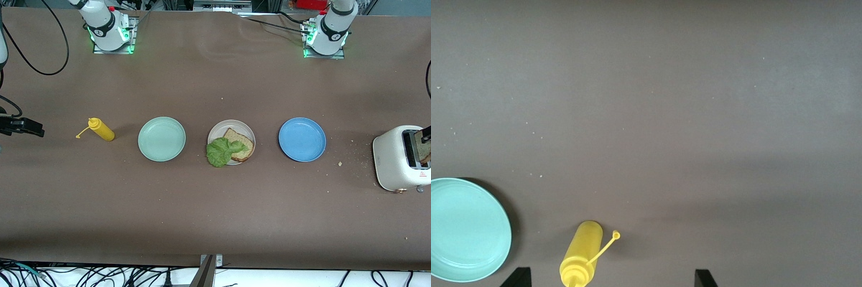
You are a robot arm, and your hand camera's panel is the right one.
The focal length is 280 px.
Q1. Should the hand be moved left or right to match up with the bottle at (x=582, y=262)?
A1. left

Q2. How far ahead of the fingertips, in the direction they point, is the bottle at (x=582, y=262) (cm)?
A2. 21.0

